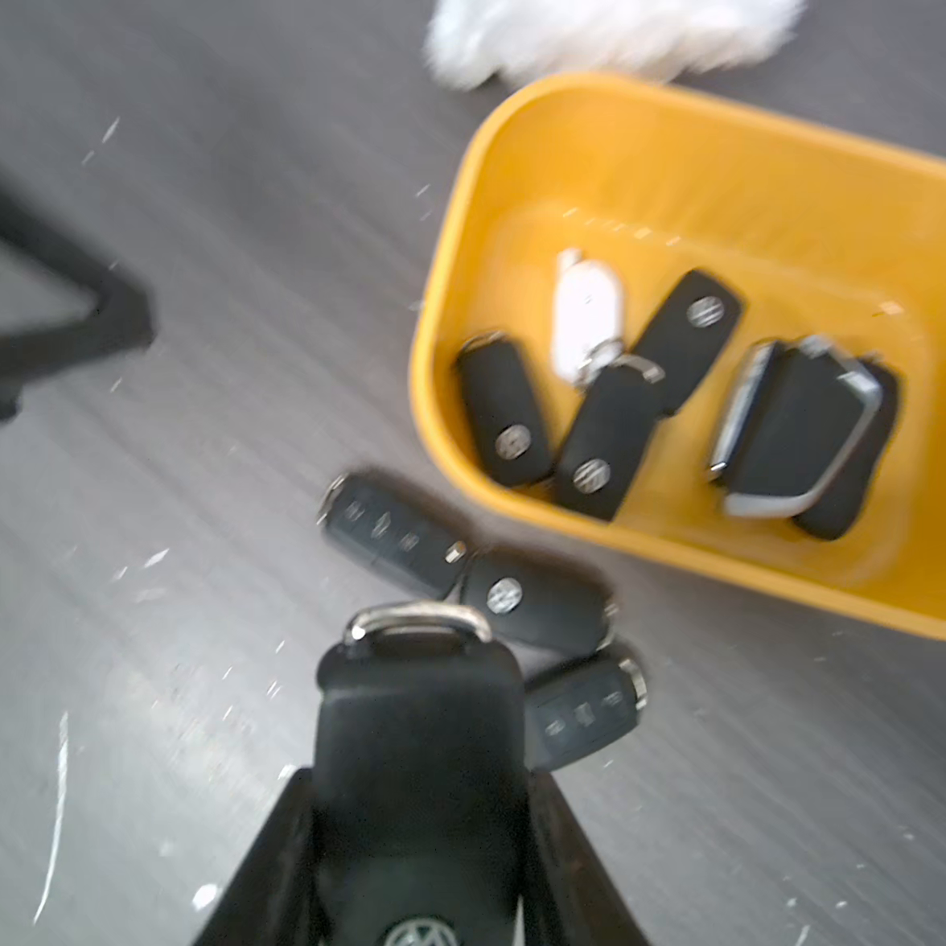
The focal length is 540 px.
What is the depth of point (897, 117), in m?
0.275
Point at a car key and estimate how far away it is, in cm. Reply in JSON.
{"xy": [415, 753], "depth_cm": 7.7}
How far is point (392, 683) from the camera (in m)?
0.077
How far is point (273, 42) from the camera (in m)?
0.286
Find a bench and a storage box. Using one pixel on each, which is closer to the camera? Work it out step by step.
Bench: pixel (23, 670), depth ≈ 24.8 cm
Storage box: pixel (775, 179), depth ≈ 22.1 cm
Depths: 22.1 < 24.8
Answer: storage box
